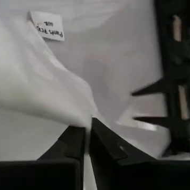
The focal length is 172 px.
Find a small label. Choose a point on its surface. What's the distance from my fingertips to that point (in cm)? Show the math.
Where the fingertips would meet: pixel (85, 126), depth ≈ 11.0 cm
Small label: pixel (46, 26), depth ≈ 21.9 cm
Ahead = object depth - fingertip depth = 21.9 - 11.0 = 10.9 cm
Right of the fingertips ≈ -4.0 cm
Down from the fingertips ≈ -11.0 cm
Distance = √(ahead² + right² + down²) = √(10.9² + (-4.0)² + (-11.0)²) = 16.0 cm
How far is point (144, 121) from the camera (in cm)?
27.9
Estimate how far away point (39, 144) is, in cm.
22.2
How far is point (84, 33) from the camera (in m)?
0.269
